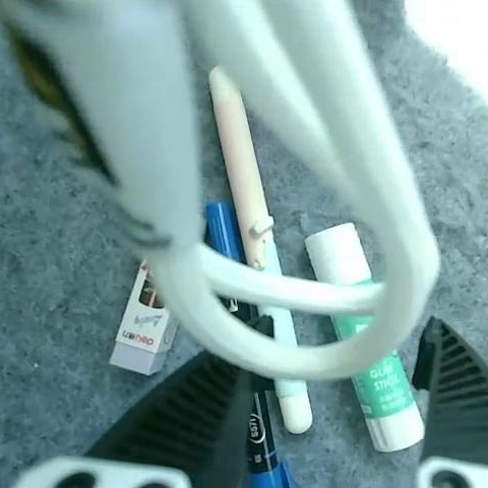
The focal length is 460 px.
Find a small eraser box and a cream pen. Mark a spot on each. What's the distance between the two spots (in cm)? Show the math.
Small eraser box: at (141, 325), depth ~ 16.3 cm
Cream pen: at (238, 164), depth ~ 17.5 cm
Gap in the image plane ~ 6.8 cm
Depth gap = 17.5 - 16.3 = 1.2 cm
Straight-line distance = sqrt(gap in the image plane**2 + depth gap**2) = sqrt(6.8**2 + 1.2**2) = 6.9 cm
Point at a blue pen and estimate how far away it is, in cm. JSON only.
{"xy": [225, 238], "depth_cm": 17.5}
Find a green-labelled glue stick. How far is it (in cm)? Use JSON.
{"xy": [376, 376], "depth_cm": 16.2}
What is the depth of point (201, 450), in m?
0.083
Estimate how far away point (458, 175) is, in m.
0.187
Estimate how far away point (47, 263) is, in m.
0.179
